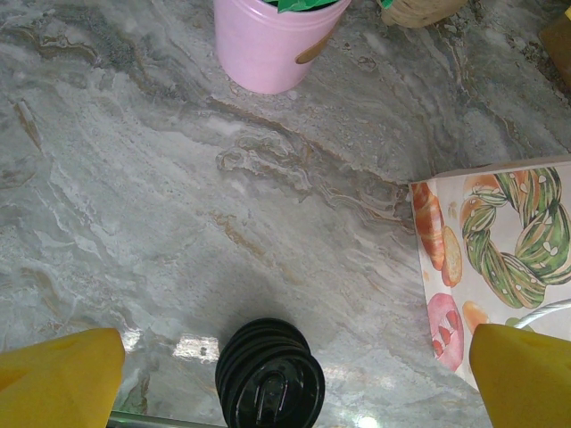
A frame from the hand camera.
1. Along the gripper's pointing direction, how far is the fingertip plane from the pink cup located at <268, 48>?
0.231 m
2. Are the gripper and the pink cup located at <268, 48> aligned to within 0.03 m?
no
